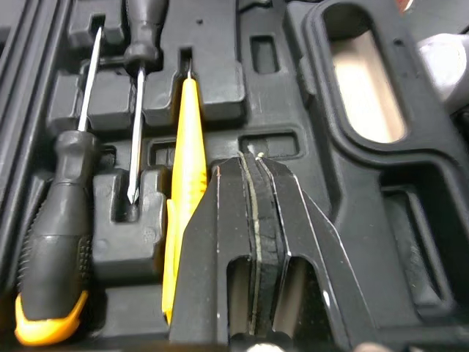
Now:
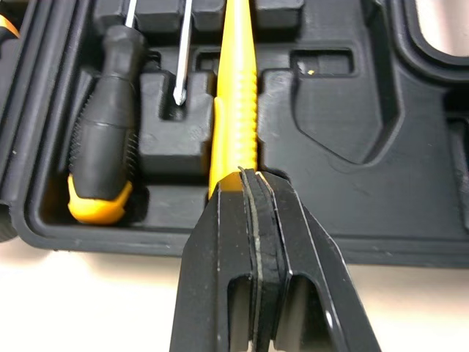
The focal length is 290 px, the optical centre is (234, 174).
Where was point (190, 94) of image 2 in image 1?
[143, 194]
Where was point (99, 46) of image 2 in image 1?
[51, 150]
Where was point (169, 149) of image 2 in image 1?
[123, 253]
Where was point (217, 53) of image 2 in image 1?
[170, 143]
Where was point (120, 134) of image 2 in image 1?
[72, 244]
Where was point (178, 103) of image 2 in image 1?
[132, 202]
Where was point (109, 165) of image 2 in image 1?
[60, 279]
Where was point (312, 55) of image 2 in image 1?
[260, 138]
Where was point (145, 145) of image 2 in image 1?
[98, 252]
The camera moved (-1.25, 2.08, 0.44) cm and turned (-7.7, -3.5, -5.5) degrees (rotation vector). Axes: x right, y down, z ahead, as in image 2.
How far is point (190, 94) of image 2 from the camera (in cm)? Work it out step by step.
Match in image 1: (143, 194)
Lens distortion: small
Without the rotation = (143, 194) rotated by (7.7, 3.5, 5.5) degrees = (162, 147)
Disparity in y = 147 - 94 = 53 px
Pixels from centre = 147 - 174 = -27 px
Depth = (focal length · move down - pixels from centre · move ahead) / disparity = (290 · 2.08 - (-27) · 0.44) / 53 = (603.2 - (-11.88)) / 53 = 615.08 / 53 = 11.6 cm
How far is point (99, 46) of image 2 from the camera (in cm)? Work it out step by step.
Match in image 1: (51, 150)
Lens distortion: small
Without the rotation = (51, 150) rotated by (7.7, 3.5, 5.5) degrees = (76, 95)
Disparity in y = 95 - 46 = 49 px
Pixels from centre = 95 - 174 = -79 px
Depth = (focal length · move down - pixels from centre · move ahead) / disparity = (290 · 2.08 - (-79) · 0.44) / 49 = (603.2 - (-34.76)) / 49 = 637.96 / 49 = 13.0 cm
